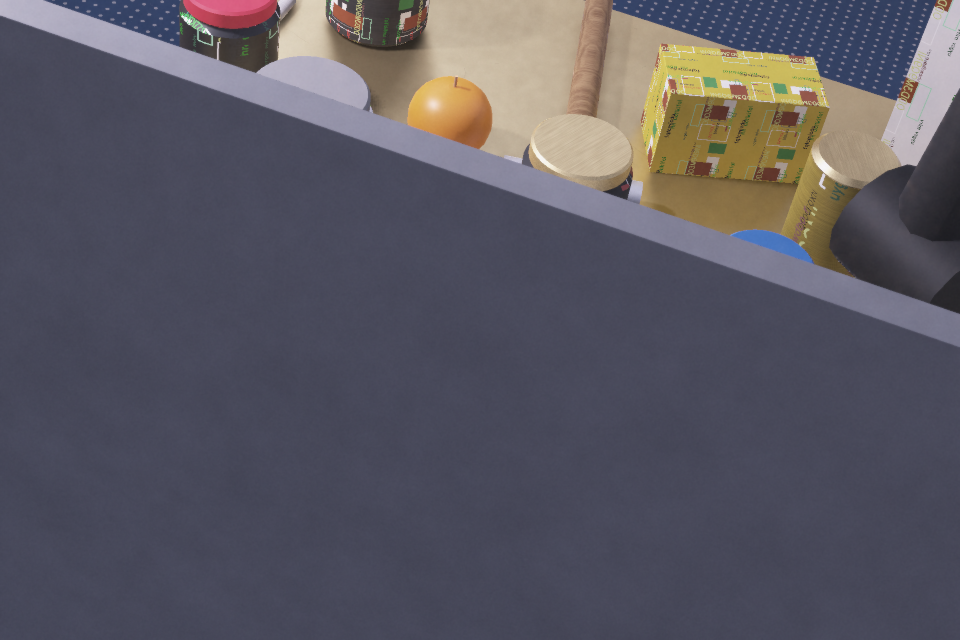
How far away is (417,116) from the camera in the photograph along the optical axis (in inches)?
47.46

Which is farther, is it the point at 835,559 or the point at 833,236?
the point at 833,236

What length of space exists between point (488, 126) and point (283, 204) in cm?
52.3

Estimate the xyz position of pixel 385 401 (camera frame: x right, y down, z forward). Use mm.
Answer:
(-47, 41, 774)

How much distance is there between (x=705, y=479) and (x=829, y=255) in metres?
0.451

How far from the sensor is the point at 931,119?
1.187 m

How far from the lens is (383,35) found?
1321mm

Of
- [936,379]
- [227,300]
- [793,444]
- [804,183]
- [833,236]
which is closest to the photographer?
[936,379]

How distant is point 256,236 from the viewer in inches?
28.79

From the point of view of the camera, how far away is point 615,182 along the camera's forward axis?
110.6cm

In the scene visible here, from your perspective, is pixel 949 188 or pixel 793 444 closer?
pixel 793 444

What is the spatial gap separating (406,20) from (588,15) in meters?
0.168

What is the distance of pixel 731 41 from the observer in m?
3.007

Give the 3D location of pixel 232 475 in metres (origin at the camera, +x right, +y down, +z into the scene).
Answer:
(-0.137, 0.086, 0.860)

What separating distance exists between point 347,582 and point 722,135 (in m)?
0.533

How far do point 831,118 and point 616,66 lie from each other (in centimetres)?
19.2

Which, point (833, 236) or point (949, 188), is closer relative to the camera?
point (949, 188)

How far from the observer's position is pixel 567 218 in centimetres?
65.7

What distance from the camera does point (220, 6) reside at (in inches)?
45.60

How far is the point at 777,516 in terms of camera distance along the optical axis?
2.386 ft

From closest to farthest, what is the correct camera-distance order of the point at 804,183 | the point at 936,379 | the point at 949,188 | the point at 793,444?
the point at 936,379 < the point at 793,444 < the point at 949,188 < the point at 804,183

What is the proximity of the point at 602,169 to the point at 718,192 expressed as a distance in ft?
0.617

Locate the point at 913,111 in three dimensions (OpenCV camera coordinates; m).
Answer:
(0.332, -0.160, 1.192)
